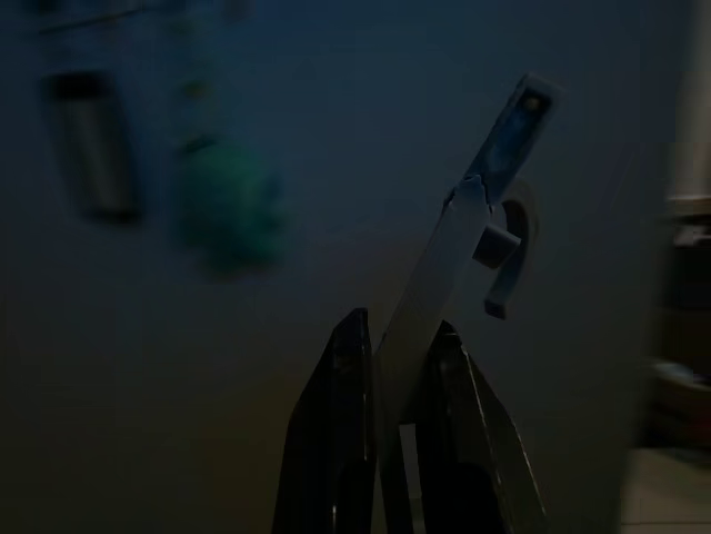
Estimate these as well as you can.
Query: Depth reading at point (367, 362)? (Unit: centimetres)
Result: 8.0
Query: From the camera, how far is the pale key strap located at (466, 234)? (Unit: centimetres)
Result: 9.0
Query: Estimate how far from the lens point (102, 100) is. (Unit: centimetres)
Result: 31.4
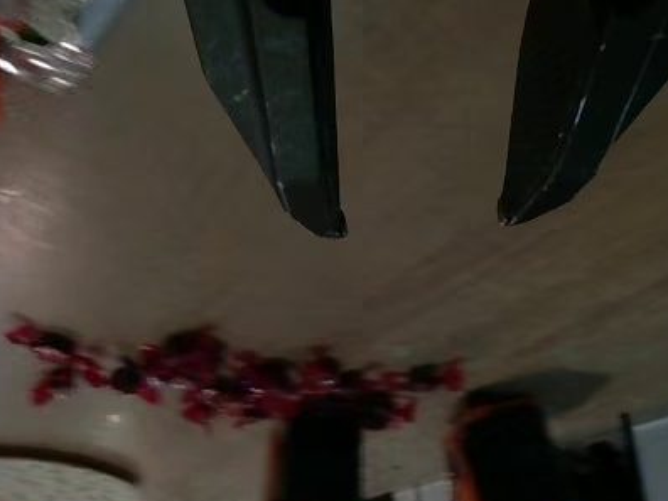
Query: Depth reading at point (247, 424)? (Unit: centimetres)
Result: 46.8
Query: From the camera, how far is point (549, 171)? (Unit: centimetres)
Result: 9.1
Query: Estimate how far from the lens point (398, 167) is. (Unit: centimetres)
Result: 26.1
